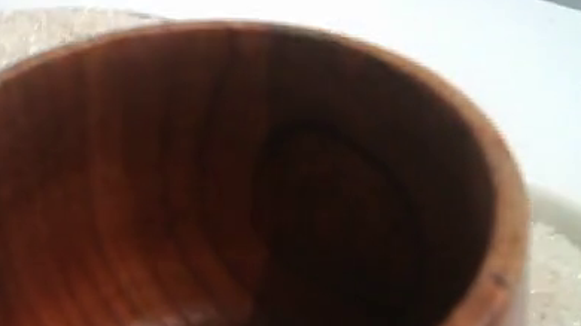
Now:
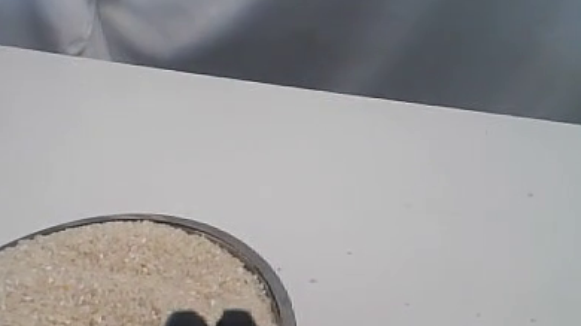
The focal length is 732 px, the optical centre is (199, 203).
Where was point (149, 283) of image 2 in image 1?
hidden
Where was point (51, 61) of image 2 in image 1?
out of view
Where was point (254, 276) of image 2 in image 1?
hidden
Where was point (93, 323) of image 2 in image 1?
hidden
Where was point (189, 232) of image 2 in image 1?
hidden
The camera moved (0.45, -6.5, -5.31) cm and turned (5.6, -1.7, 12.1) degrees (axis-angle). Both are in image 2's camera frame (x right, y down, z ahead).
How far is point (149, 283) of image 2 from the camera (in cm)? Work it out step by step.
Same point in image 1: hidden, so can't triangulate
Depth ≈ 41.1 cm
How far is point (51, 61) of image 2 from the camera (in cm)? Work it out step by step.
Same point in image 1: out of view, so can't triangulate
Depth ≈ 80.5 cm
